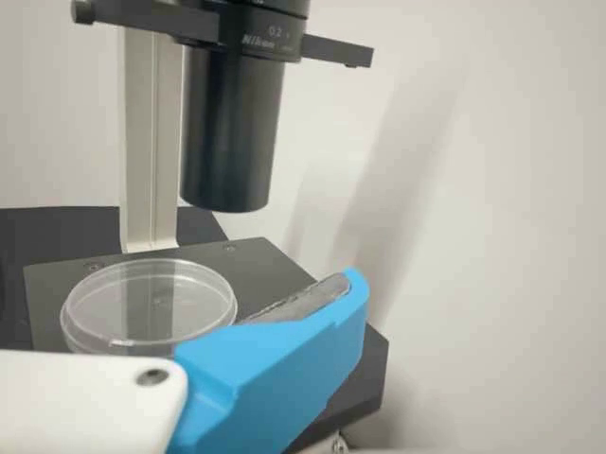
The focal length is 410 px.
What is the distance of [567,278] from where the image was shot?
0.200m

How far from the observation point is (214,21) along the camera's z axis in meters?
0.157

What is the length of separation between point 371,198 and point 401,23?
12.8 cm

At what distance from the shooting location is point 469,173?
0.247 meters

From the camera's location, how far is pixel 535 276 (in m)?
0.213

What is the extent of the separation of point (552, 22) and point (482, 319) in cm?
16.0

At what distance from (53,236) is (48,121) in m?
0.203

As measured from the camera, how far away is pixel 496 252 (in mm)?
232

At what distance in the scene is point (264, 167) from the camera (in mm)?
197

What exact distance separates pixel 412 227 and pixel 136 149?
8.29 inches

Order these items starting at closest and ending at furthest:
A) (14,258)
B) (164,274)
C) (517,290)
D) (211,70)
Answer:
(211,70) → (517,290) → (164,274) → (14,258)

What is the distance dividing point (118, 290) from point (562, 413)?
240 millimetres

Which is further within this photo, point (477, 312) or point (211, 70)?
point (477, 312)

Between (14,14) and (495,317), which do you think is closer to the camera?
(495,317)

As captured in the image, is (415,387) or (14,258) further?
(14,258)

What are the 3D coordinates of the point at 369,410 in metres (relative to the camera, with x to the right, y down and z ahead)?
(0.032, 0.090, 0.203)

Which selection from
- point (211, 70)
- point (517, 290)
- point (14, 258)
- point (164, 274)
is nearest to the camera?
point (211, 70)

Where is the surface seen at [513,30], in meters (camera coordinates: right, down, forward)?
(0.112, -0.104, 0.222)

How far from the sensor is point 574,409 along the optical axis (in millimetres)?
198

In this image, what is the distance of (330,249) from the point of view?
38.8 cm

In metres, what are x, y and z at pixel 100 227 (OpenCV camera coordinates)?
(-0.358, 0.003, 0.734)

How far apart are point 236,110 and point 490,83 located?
14.8cm

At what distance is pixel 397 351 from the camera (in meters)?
0.304
